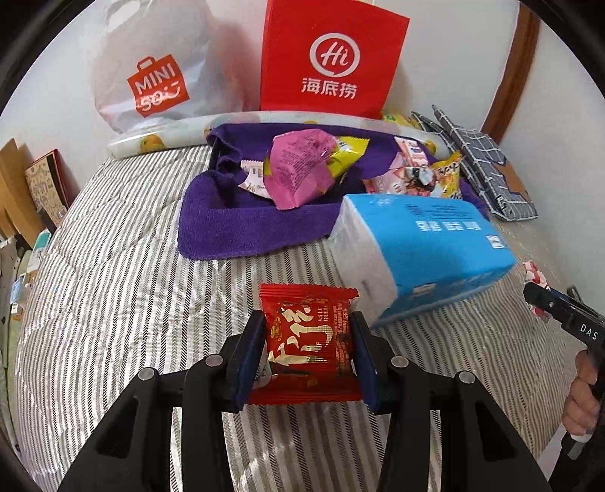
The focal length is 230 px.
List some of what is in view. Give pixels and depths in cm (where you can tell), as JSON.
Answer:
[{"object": "red snack packet", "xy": [310, 344], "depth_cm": 9.5}, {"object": "red paper bag", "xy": [328, 60], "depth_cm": 27.9}, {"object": "purple towel", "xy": [227, 223], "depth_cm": 16.2}, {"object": "white Miniso bag", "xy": [151, 75]}, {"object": "pink packet", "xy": [299, 170], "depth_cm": 17.4}, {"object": "blue tissue pack", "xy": [423, 242], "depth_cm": 13.7}]

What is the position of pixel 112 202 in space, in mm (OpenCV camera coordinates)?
(-242, -69, 209)

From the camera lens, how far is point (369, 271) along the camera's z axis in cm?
14.1

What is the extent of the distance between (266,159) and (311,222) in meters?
0.09

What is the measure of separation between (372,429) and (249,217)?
0.17 meters

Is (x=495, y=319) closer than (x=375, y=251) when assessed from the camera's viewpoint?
No

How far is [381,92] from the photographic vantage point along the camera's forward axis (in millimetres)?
329

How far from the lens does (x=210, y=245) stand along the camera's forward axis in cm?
16.8

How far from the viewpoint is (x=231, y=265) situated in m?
0.18

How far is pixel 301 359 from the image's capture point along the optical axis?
9.1 centimetres

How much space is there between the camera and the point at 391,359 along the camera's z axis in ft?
0.25

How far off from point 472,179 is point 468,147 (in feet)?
0.21

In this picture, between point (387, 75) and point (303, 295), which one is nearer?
point (303, 295)

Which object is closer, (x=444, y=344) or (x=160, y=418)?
(x=160, y=418)

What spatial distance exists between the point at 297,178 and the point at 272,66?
0.27 metres

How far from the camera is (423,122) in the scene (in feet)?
1.47

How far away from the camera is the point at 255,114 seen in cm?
29.2

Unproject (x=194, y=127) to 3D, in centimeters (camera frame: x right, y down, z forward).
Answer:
(-16.4, -19.0, 27.3)
